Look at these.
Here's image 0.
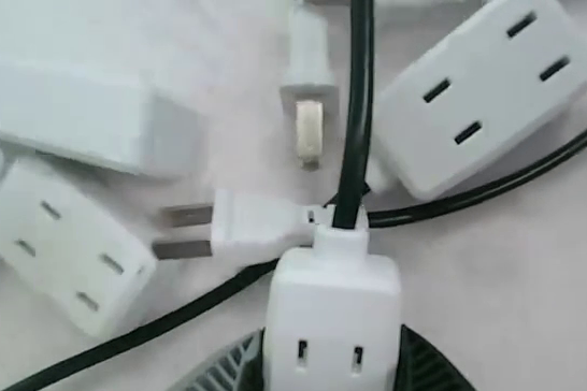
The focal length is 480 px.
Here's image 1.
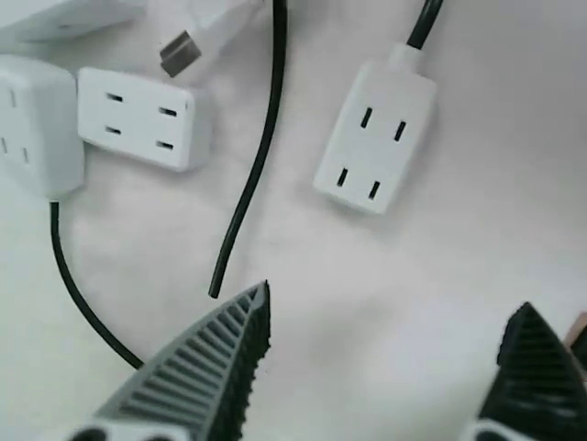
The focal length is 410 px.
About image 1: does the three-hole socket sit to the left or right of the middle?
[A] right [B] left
[B] left
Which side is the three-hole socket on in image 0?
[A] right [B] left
[A] right
